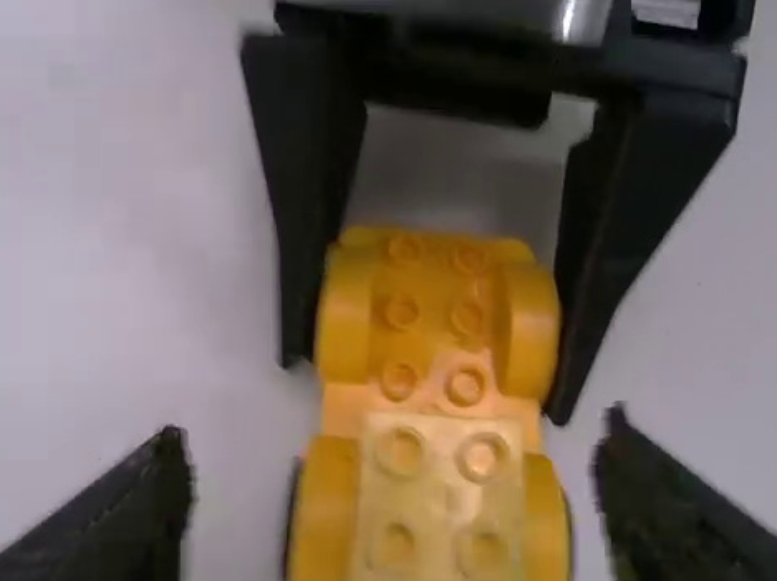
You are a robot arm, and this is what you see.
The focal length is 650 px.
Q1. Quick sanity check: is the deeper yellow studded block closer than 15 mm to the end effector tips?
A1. No.

